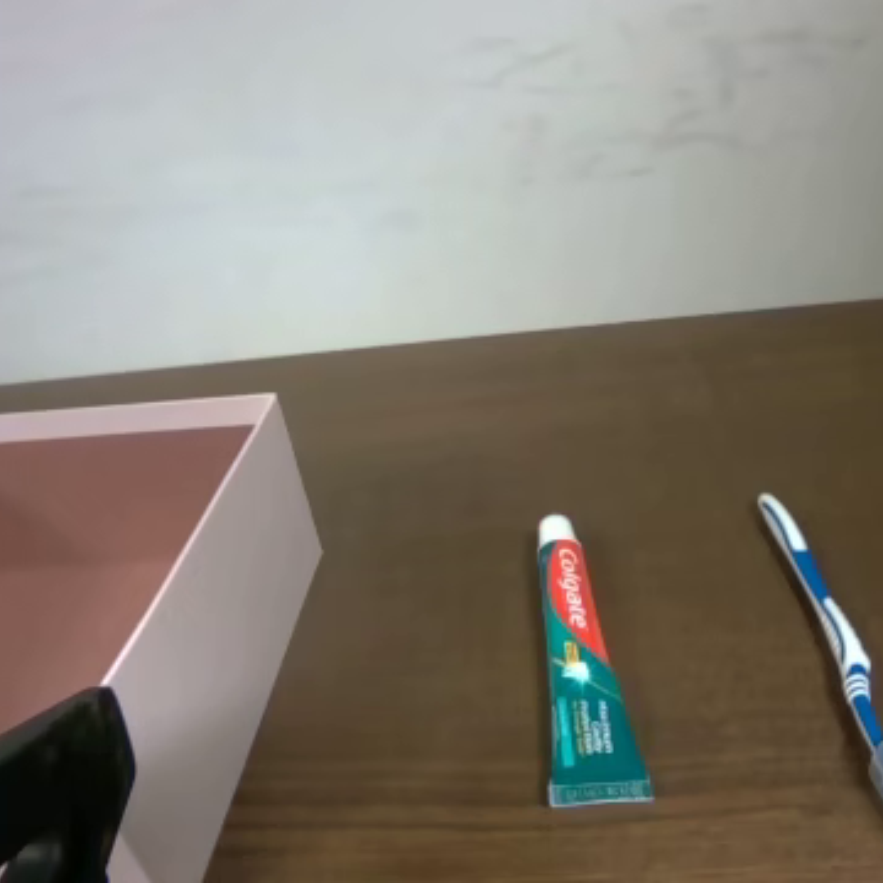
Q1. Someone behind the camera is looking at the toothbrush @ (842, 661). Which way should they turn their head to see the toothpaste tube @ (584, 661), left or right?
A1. left

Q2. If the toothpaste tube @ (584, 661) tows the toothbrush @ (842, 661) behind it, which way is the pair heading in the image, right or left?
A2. left

